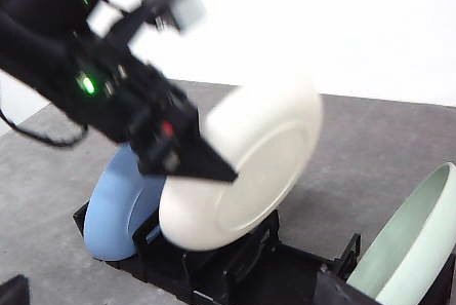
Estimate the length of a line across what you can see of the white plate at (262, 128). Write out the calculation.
Real size ≈ 16.8 cm
Edges: (187, 249), (297, 77)
Apparent size = sqrt((297 - 187)^2 + (249 - 77)^2) = 204 px
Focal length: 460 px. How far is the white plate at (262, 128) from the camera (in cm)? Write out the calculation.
Distance = focal length * real size / apparent size = 460 * 16.8 / 204 = 37.9 cm
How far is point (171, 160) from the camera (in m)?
0.33
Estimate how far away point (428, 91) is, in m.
0.72
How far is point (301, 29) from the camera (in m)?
0.78
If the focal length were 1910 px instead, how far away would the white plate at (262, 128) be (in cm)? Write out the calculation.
Distance = focal length * real size / apparent size = 1910 * 16.8 / 204 = 157.3 cm
